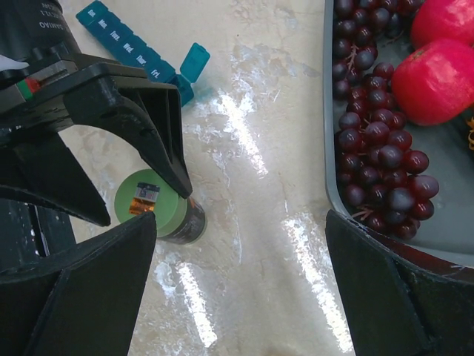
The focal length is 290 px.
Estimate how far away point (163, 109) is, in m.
0.190
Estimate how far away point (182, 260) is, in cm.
30.4
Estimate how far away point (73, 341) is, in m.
0.077
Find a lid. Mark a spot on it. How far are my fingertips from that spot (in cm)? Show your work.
Where the fingertips would meet: pixel (240, 217), depth ≈ 14.9 cm
Lid: pixel (196, 59), depth ≈ 33.1 cm
Ahead = object depth - fingertip depth = 33.1 - 14.9 = 18.2 cm
Right of the fingertips ≈ -5.1 cm
Down from the fingertips ≈ -15.8 cm
Straight-line distance = √(ahead² + right² + down²) = √(18.2² + (-5.1)² + (-15.8)²) = 24.6 cm
